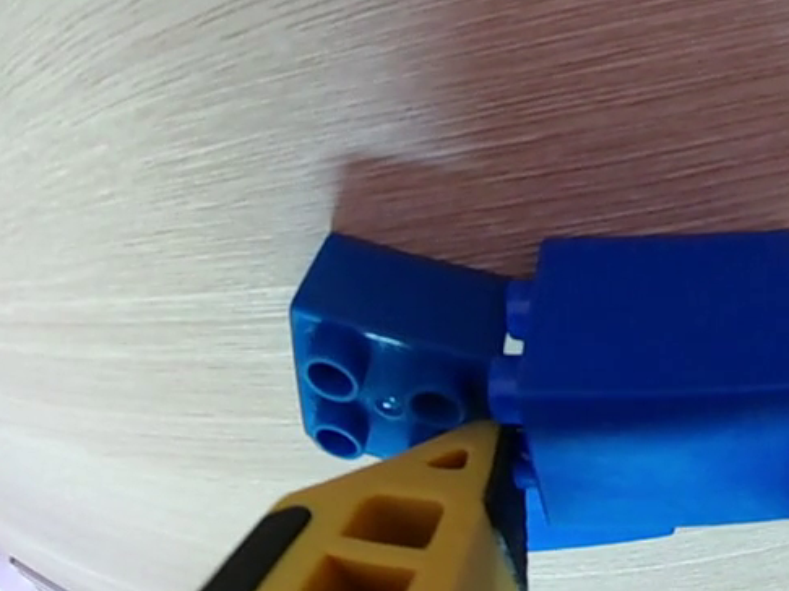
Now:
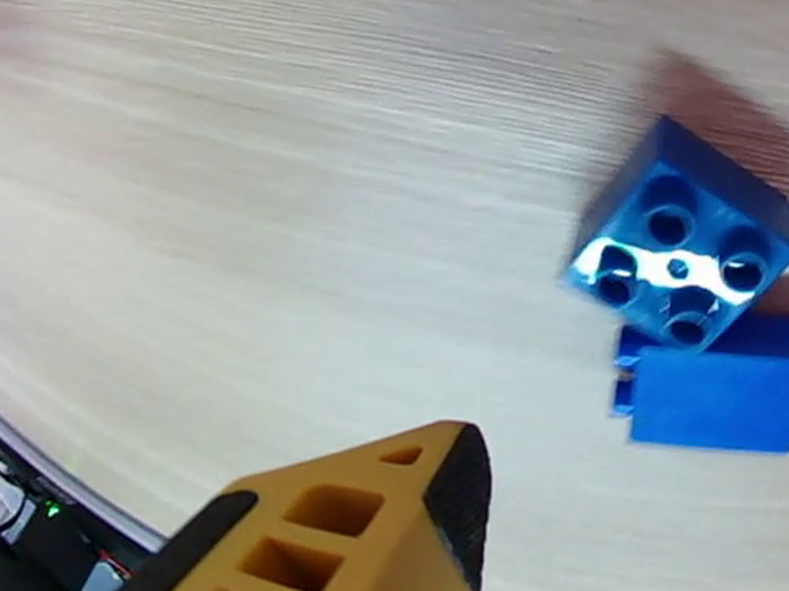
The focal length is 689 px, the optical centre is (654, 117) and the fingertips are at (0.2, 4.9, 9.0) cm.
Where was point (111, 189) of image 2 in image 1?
[51, 414]
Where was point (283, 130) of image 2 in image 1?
[103, 337]
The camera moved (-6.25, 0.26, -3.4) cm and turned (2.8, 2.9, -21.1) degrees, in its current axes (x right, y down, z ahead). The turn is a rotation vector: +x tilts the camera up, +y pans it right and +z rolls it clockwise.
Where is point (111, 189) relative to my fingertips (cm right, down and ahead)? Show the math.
Match in image 1: (51, 414)
Lens distortion: too large to triangulate
Depth by eye ≈ 14.8 cm
Right of the camera ≈ -15.9 cm
Down from the camera ≈ 2.1 cm
Offset = (right, down, depth) − fingertips = (-15.9, 2.1, 14.8) − (0.2, 4.9, 9.0) = (-16.1, -2.8, 5.8) cm
Between the fingers? no
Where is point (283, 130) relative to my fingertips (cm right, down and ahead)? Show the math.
Match in image 1: (103, 337)
Lens distortion: too large to triangulate
Depth by eye ≈ 13.7 cm
Right of the camera ≈ -8.3 cm
Down from the camera ≈ 0.3 cm
Offset = (right, down, depth) − fingertips = (-8.3, 0.3, 13.7) − (0.2, 4.9, 9.0) = (-8.5, -4.6, 4.7) cm
Between the fingers? no
